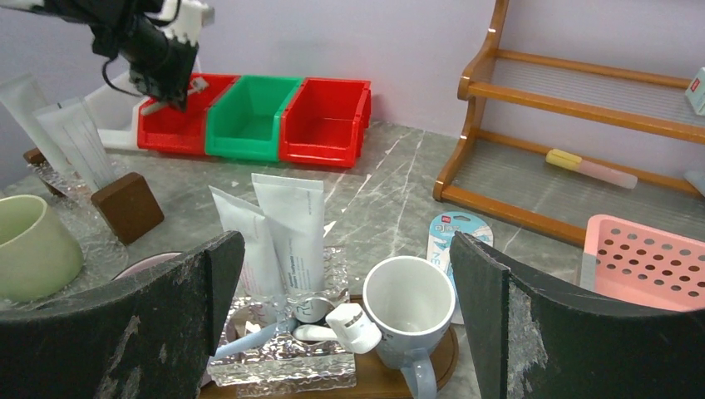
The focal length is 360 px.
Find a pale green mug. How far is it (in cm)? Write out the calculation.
Location: (40, 248)
Endpoints: (41, 199), (41, 296)
Apparent size = 296 - 199 = 97 px
True size ~ 10.6 cm
Depth = focal length * true size / apparent size = 360 * 10.6 / 97 = 39.3 cm
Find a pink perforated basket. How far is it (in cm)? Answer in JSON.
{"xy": [647, 261], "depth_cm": 36.9}
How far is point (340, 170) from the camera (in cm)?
56.9
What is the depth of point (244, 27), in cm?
72.0
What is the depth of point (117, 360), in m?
0.074
